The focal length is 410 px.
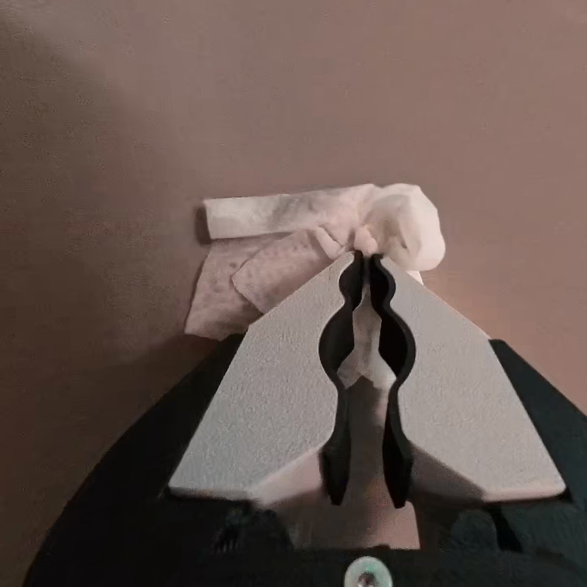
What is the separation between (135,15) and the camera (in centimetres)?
15.7

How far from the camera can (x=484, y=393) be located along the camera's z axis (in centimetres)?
7.5

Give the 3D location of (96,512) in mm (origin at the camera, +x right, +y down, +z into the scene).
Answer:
(-27, 32, 67)

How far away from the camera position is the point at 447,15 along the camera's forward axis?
16.8cm

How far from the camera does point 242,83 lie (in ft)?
0.515

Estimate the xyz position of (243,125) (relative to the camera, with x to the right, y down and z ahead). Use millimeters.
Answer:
(-15, -61, 156)

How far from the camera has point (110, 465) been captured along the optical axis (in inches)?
2.90

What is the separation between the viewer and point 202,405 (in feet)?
0.269

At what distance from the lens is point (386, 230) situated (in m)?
0.139

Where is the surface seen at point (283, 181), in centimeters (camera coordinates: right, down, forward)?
(-0.1, -4.1, 15.5)

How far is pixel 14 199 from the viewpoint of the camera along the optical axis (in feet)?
0.481

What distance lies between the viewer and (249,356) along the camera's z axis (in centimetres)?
9.2
